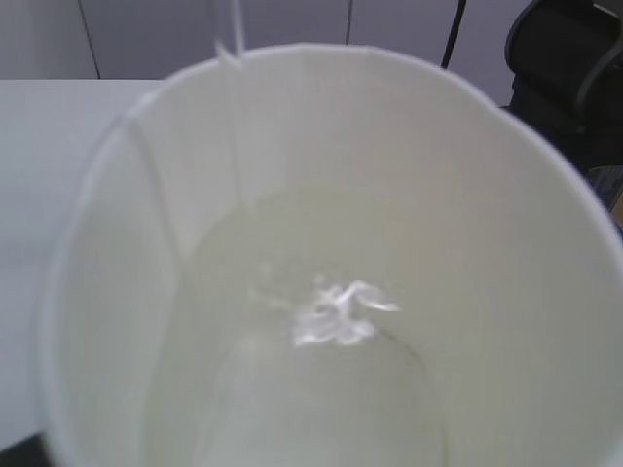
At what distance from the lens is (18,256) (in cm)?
31.8

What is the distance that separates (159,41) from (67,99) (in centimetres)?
105.0

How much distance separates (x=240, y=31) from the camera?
1469 mm

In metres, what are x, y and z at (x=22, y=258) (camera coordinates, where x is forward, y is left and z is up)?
(0.317, 0.189, -0.027)

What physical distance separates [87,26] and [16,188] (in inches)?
45.66

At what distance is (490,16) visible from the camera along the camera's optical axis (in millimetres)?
1657

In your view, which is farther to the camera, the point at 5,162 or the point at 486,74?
the point at 486,74

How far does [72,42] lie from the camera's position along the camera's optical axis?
124.9cm

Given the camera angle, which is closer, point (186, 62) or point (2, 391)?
point (2, 391)

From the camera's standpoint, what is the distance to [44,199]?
362 mm

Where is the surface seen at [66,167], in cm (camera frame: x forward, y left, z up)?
(39.1, 19.8, 4.0)

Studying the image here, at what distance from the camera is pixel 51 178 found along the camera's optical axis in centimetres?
38.1

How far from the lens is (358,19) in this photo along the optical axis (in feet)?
5.085

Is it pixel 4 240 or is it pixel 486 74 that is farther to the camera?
pixel 486 74

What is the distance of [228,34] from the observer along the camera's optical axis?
4.811 feet

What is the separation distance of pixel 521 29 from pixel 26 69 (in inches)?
42.88

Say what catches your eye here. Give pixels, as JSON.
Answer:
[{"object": "dark chair", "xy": [575, 59]}, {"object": "cup", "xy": [322, 195]}]

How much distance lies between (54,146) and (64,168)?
0.124 ft
